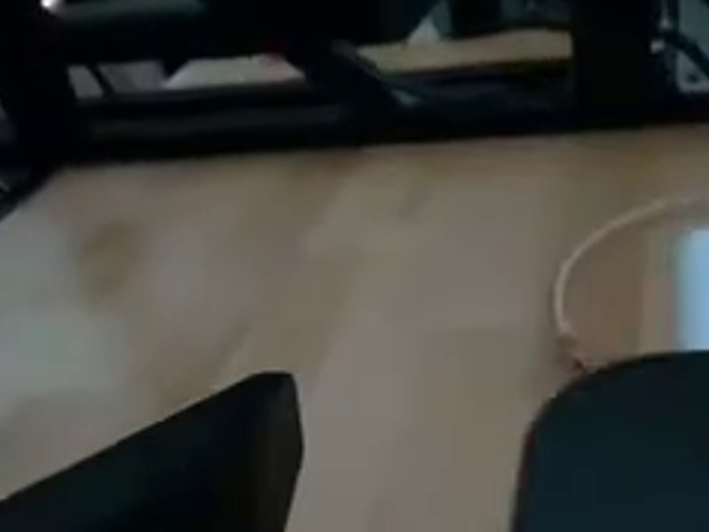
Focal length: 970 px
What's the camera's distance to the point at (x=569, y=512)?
About 10.5 cm.
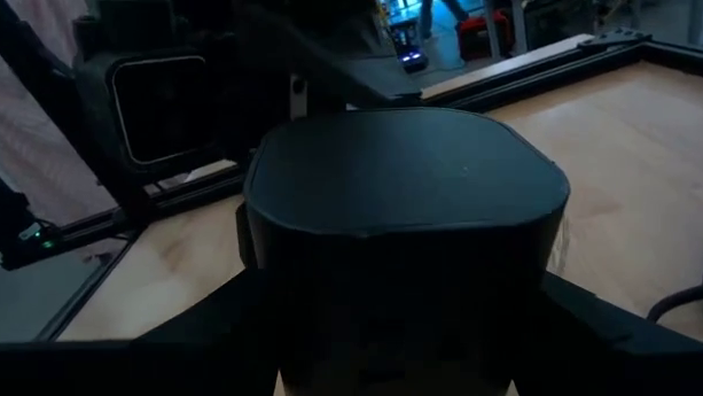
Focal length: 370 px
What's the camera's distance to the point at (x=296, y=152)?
About 7.7 cm.
